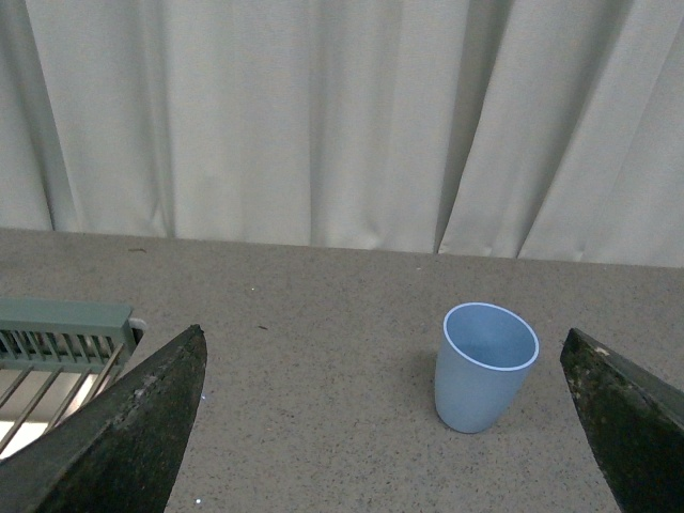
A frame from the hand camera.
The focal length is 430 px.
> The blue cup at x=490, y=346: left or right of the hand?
right
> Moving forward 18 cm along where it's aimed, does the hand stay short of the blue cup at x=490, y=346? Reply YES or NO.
YES
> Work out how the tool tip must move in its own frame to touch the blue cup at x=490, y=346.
right by 13.1 cm; down by 19.9 cm; forward by 23.0 cm
